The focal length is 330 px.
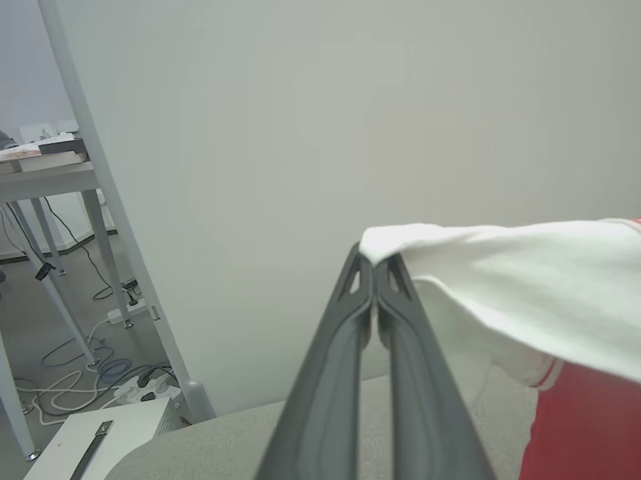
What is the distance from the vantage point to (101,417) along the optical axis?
2.842 feet

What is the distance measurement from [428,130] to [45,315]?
217.5cm

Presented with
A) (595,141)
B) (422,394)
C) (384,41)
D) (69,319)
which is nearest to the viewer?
(422,394)

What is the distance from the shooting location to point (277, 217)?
646 millimetres

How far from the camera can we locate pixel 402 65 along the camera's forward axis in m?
0.535

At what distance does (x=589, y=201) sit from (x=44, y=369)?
195.0 centimetres

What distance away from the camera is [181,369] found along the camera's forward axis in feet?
2.597

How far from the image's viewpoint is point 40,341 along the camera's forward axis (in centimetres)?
161.5

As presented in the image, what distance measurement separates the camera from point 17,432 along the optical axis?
0.948m

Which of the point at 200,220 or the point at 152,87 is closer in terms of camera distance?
the point at 152,87

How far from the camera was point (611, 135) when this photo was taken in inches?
22.79

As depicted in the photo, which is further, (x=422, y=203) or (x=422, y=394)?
(x=422, y=203)

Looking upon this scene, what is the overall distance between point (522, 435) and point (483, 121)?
0.514m

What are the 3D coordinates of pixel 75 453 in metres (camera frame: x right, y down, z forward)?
(-0.547, 0.478, 0.776)

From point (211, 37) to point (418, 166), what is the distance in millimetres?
412

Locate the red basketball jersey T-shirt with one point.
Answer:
(608,313)

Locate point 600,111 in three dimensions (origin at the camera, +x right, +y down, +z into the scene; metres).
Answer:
(0.551, -0.256, 0.561)

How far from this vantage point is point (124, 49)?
1.735 feet
